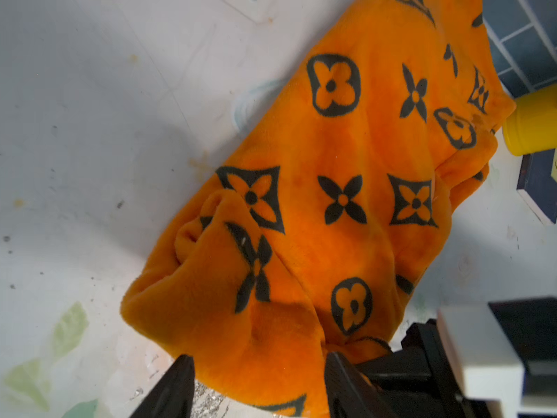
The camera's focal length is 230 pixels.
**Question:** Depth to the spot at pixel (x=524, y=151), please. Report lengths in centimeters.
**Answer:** About 41.8 cm

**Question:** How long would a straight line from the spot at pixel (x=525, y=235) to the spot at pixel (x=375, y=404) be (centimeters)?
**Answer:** About 56.4 cm

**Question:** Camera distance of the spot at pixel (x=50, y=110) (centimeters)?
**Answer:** About 13.6 cm

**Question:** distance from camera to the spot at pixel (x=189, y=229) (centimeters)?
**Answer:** About 14.4 cm

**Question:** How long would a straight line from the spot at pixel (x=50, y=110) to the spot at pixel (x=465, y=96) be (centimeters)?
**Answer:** About 42.8 cm

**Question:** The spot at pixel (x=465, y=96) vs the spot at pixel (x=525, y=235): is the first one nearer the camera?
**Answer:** Yes

